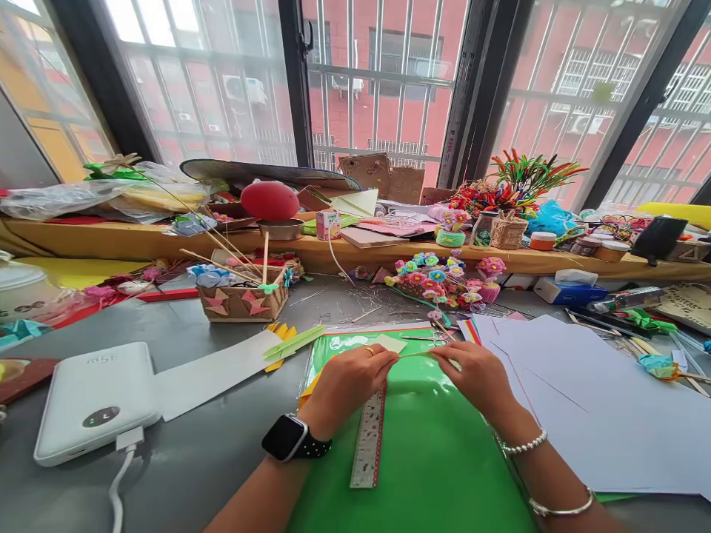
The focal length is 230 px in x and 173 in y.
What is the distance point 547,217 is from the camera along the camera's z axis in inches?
24.00

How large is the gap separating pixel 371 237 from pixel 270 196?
0.247 metres

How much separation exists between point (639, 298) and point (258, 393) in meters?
0.935

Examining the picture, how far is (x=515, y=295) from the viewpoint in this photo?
1.849 feet

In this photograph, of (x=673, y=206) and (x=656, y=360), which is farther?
(x=673, y=206)

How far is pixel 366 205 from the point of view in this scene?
0.885 meters

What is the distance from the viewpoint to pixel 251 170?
2.934 ft

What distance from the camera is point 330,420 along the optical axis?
0.800 feet

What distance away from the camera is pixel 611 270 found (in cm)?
47.2

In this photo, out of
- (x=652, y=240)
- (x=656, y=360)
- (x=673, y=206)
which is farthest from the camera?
(x=673, y=206)

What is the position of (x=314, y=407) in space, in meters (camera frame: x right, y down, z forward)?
(-0.036, 0.185, 0.252)

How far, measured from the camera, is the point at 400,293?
55.8cm

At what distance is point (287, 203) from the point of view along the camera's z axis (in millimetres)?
592

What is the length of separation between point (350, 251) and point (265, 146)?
0.975 m

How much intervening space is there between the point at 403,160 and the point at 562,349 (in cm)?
116.0

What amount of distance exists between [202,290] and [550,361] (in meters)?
0.572

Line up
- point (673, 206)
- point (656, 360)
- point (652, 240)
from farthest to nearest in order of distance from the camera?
point (673, 206) > point (652, 240) > point (656, 360)

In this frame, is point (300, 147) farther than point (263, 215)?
Yes

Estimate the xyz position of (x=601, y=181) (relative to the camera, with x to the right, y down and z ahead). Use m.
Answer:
(1.133, -0.531, 0.839)

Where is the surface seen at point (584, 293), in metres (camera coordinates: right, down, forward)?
(0.574, 0.095, 0.473)

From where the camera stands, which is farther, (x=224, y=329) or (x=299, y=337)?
(x=224, y=329)

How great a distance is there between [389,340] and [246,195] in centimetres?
50.1

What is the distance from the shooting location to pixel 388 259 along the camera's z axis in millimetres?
572
